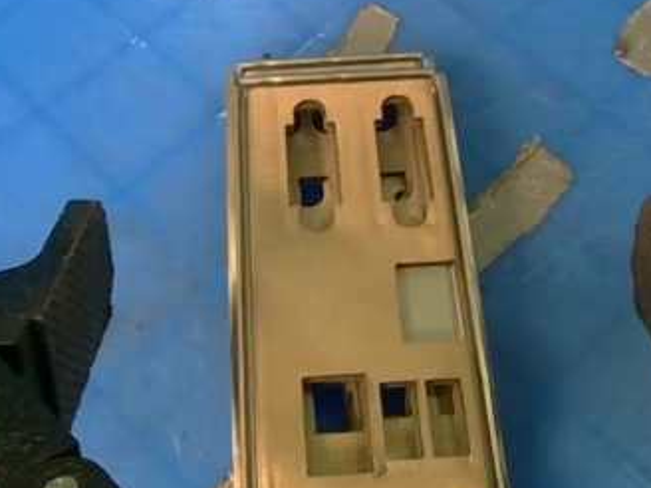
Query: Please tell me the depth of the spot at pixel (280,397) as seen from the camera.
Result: approximately 0.165 m
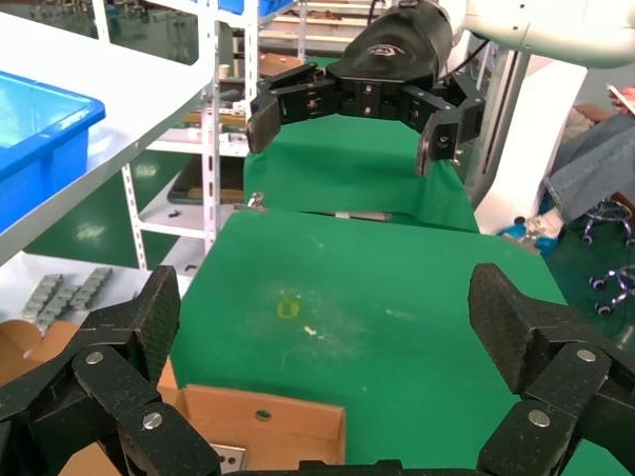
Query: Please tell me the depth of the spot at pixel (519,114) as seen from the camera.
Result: approximately 1.680 m
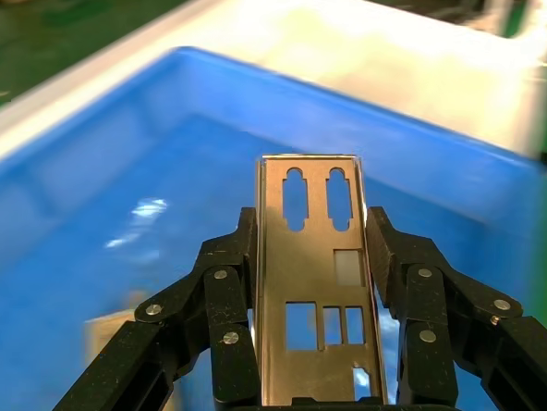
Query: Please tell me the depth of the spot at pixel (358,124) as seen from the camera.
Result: approximately 0.328 m
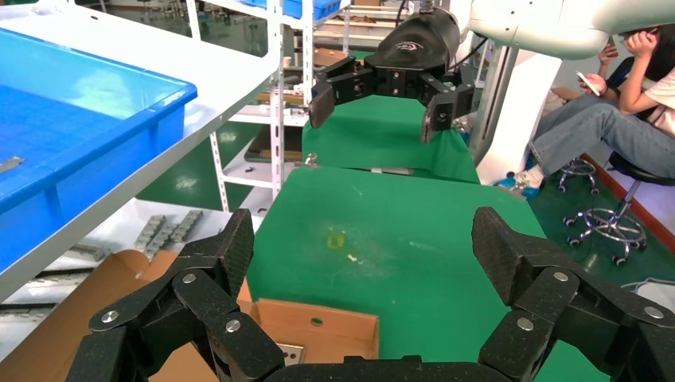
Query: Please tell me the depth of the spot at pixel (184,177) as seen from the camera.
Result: approximately 2.114 m
